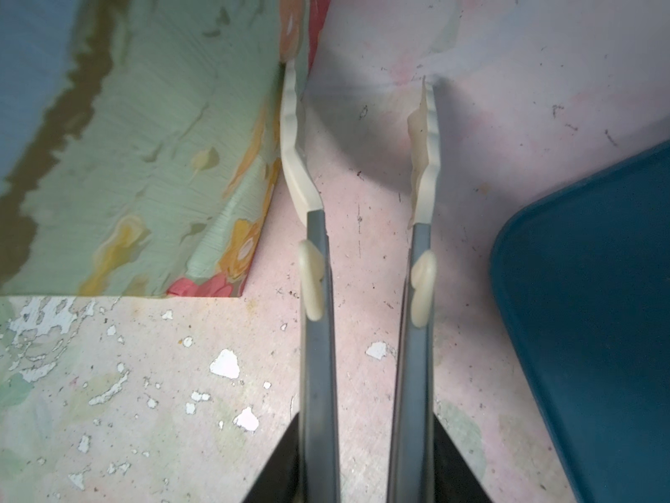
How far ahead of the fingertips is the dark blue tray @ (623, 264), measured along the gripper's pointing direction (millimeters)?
63 mm in the pointing direction.

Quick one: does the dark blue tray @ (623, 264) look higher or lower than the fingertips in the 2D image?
The dark blue tray @ (623, 264) is higher in the 2D image.

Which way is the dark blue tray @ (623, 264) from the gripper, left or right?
I'd say right.

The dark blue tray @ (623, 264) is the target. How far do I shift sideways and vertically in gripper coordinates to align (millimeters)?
Move the gripper 133 mm right and 24 mm up.

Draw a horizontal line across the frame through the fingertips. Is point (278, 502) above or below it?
In the frame, point (278, 502) is below the fingertips.

